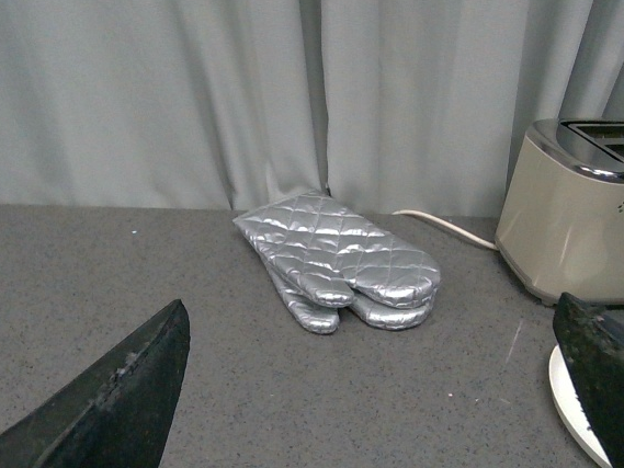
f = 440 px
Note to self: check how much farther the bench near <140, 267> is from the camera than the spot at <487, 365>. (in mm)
130 millimetres
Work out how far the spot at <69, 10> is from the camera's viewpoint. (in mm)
540 millimetres
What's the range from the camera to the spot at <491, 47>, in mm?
533 millimetres
